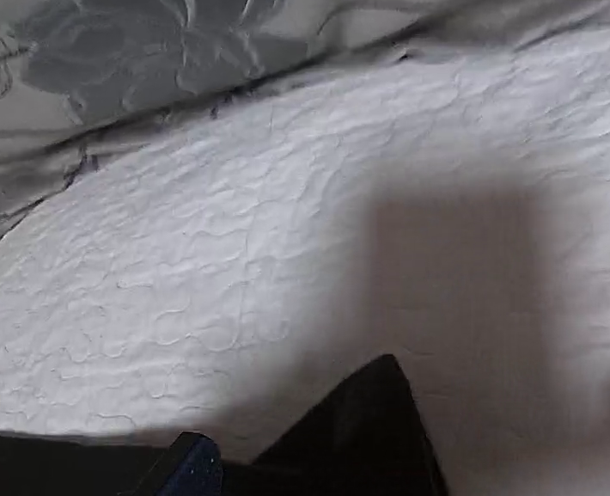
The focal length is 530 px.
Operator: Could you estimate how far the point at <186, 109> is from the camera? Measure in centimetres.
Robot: 31.4 cm.
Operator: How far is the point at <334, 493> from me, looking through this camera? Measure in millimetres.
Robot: 164 mm.
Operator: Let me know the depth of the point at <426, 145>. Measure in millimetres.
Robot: 215 mm.
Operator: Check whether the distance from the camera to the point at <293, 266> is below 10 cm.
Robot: Nope.
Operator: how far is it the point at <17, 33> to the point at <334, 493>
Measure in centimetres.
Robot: 25.8 cm.
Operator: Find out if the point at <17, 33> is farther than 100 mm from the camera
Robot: Yep.
